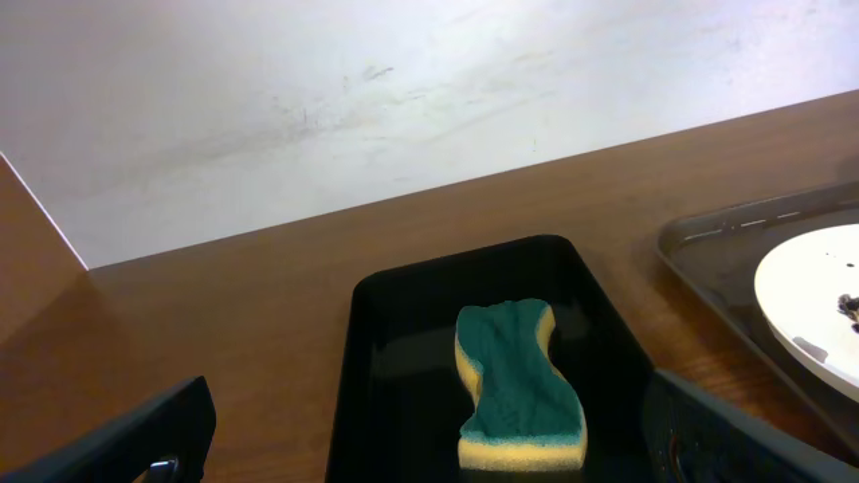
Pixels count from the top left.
> Please say distance from gripper finger tip until the bright white plate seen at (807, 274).
35.1 centimetres
> Tell me the end-effector-frame translation to the green-and-yellow sponge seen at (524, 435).
right 5.0 centimetres, down 12.1 centimetres, forward 9.1 centimetres
> Where does the smaller black tray seen at (404, 403) sit relative to the end effector, in its frame, along all three axes?
left 1.8 centimetres, down 16.7 centimetres, forward 15.8 centimetres
